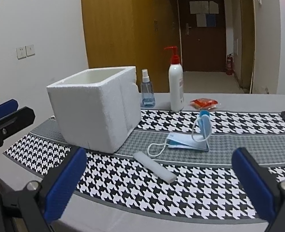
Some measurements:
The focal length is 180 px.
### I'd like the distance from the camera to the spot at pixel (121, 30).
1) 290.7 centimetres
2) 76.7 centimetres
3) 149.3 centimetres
3

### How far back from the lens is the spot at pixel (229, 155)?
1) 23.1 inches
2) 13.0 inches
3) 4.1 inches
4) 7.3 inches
2

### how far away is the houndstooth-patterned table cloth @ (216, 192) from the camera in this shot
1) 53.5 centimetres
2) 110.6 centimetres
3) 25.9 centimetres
3

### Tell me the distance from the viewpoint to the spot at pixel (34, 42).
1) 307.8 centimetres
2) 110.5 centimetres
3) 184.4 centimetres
2

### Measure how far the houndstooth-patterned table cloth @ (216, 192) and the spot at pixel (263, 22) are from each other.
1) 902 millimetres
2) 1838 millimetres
2

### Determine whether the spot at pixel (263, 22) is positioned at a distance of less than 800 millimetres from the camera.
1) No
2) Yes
1

